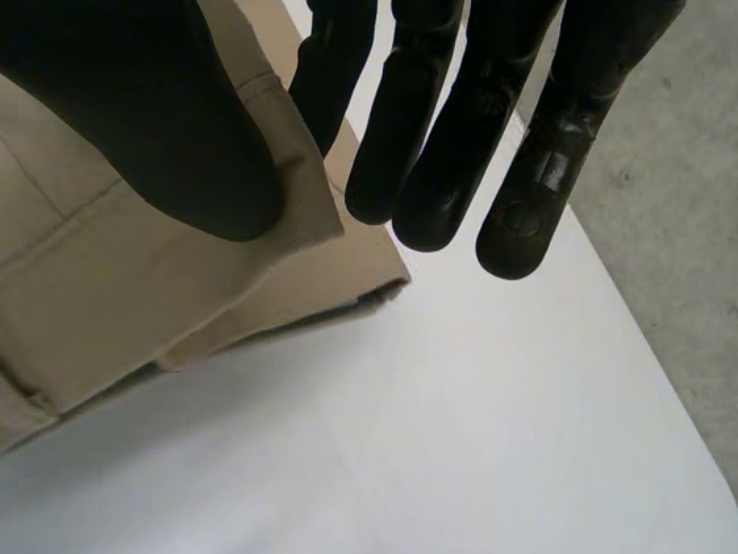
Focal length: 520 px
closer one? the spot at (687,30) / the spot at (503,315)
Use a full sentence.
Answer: Of the spot at (687,30) and the spot at (503,315), nearest the camera position is the spot at (503,315).
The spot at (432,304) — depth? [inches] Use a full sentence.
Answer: As far as I can tell, the spot at (432,304) is 16.0 in from the camera.
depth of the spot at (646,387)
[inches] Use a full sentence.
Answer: From the viewpoint of this photo, the spot at (646,387) is 24.8 in away.
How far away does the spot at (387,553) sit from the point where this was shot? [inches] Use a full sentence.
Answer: The distance between the lens and the spot at (387,553) is 11.3 in.
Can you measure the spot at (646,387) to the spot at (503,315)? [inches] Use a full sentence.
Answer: A string stretched from the spot at (646,387) to the spot at (503,315) would measure 11.1 in.
